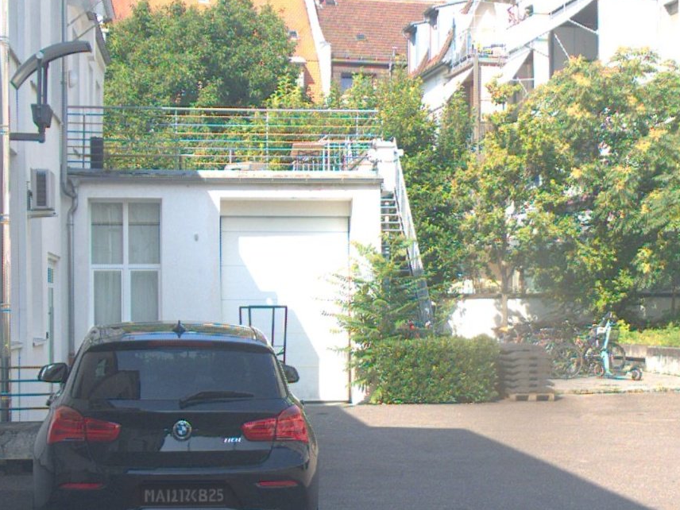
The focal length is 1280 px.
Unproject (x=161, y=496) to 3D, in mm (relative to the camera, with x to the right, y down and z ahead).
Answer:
(-1014, 1311, 7294)

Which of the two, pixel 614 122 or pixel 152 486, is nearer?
pixel 152 486

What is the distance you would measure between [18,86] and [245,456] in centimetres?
911

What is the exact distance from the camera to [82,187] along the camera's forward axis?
2319cm

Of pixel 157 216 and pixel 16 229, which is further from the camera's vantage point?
pixel 157 216

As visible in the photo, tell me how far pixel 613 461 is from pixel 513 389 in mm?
9304

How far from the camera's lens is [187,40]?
178 feet

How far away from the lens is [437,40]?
184ft

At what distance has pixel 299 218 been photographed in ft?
79.9

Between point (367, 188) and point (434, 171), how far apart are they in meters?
11.6

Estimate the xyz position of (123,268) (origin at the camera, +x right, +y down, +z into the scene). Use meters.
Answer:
(-3.96, 0.25, 23.66)

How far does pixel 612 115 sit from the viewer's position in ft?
104

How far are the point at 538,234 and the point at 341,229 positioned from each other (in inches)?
296

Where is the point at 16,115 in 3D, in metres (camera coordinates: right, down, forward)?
(-4.23, -1.74, 17.00)

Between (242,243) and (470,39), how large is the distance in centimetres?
2900

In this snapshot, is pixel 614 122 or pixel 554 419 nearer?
pixel 554 419

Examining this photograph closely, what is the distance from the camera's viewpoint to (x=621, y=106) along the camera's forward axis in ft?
104

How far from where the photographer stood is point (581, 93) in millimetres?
30623

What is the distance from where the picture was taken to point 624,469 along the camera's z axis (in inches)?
479

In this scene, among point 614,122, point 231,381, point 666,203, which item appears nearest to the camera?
point 231,381

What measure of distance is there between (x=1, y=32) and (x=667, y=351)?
17.8 meters

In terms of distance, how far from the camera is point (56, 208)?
2175 centimetres

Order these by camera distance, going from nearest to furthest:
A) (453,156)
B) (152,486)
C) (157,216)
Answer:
(152,486) < (157,216) < (453,156)
